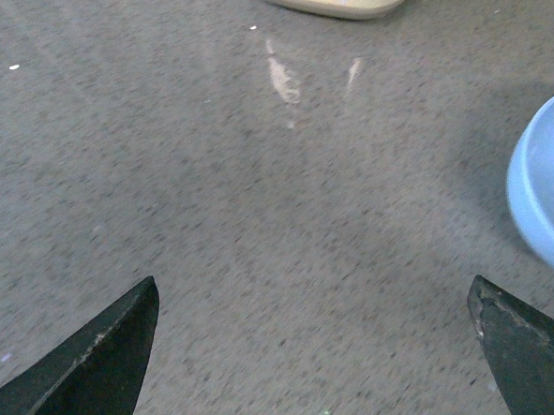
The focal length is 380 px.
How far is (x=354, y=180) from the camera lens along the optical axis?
271 millimetres

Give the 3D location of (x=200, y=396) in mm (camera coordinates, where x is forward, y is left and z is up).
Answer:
(221, 46, -113)

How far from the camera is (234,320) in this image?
0.24 metres

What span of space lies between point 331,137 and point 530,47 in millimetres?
190

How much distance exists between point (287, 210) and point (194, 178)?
0.07 meters

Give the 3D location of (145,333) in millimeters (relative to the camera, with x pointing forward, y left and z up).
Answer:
(90, 32, -31)

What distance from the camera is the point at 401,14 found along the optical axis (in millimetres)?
329

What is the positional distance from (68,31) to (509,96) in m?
0.38

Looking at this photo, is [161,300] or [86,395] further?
[161,300]

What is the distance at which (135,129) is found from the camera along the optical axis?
0.29 meters

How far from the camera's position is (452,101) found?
0.29m

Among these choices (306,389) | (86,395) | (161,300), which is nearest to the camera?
(86,395)

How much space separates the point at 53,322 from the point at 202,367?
0.10 meters

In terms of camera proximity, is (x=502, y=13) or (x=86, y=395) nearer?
(x=86, y=395)

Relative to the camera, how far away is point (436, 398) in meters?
0.22

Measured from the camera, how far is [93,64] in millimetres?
319

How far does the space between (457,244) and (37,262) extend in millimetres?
287

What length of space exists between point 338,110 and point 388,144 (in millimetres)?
47

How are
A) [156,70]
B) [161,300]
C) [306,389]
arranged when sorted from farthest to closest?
1. [156,70]
2. [161,300]
3. [306,389]

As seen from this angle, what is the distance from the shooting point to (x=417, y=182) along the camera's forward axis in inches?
10.57

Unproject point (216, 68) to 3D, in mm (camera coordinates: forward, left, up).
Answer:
(312, 51, 116)

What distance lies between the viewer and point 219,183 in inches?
10.75

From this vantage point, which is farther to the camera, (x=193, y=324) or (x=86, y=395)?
(x=193, y=324)
